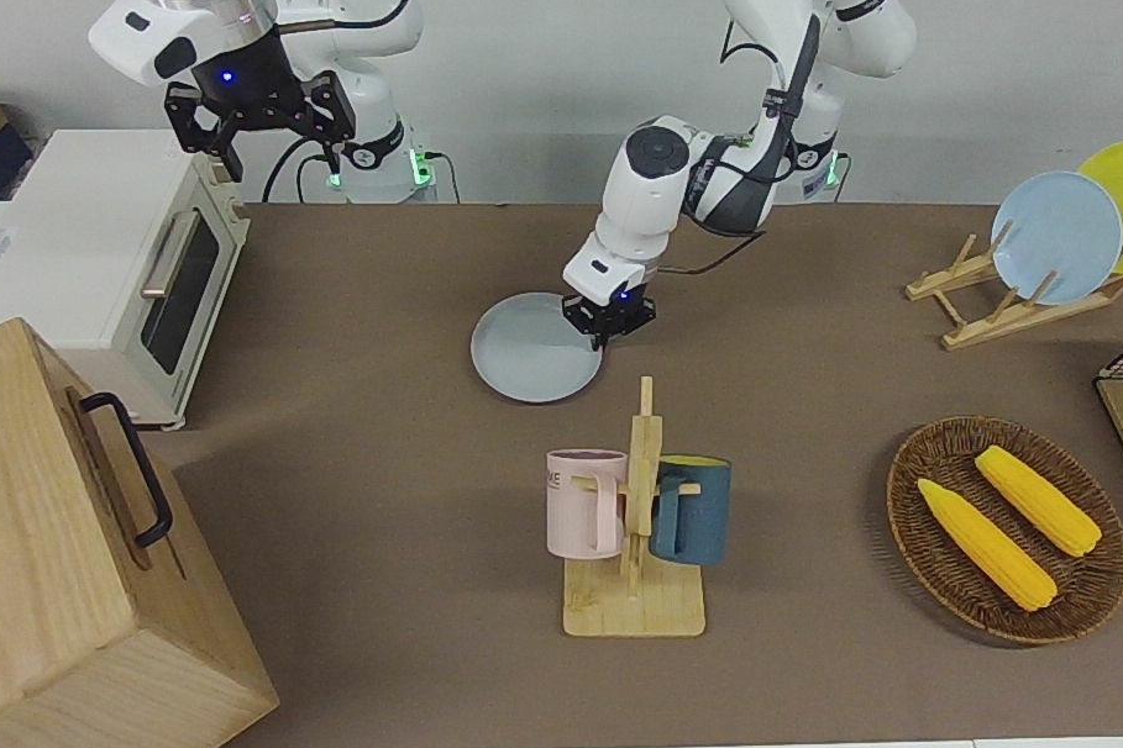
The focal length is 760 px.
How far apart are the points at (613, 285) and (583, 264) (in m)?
0.044
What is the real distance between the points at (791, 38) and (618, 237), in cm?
28.5
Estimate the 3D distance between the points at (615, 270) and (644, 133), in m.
0.161
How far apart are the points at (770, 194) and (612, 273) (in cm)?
20.3
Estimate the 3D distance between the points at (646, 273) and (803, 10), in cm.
33.5
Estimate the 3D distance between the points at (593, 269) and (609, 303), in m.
0.081
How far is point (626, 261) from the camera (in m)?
0.882
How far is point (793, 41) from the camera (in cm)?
82.3
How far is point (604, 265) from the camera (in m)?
0.886
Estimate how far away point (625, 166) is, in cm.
80.2
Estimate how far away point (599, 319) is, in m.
1.008
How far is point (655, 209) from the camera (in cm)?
81.8
